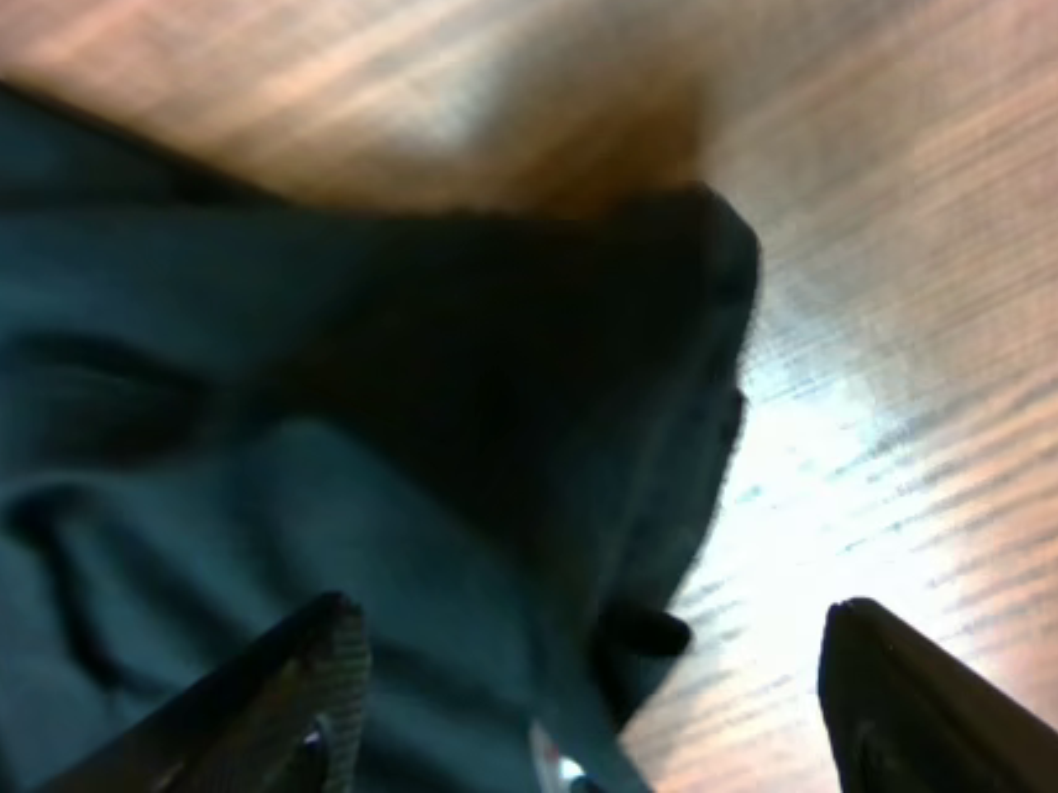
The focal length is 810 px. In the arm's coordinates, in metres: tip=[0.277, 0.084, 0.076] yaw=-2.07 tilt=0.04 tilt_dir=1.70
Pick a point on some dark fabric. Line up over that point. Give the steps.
Dark fabric: at (228, 401)
Spot straight below the gripper: (606, 341)
Offset right in the image ≈ -0.088 m
Offset up in the image ≈ -0.021 m
Image right, in the arm's axes = (cos(yaw), sin(yaw)) = (cos(-2.07), sin(-2.07)) = (-0.479, -0.878)
Image up, in the arm's axes = (-sin(yaw), cos(yaw)) = (0.878, -0.479)
Move = offset right × image right + offset up × image up = -0.088 × (-0.479, -0.878) + (-0.021) × (0.878, -0.479) = (0.024, 0.087) m
Target = tip + move = (0.277, 0.084) + (0.024, 0.087) = (0.301, 0.171) m
Length of the move = √(0.024² + 0.087²) = 0.090 m
Lined up already (within 0.02 m)? 0.090 ≥ 0.02, so no
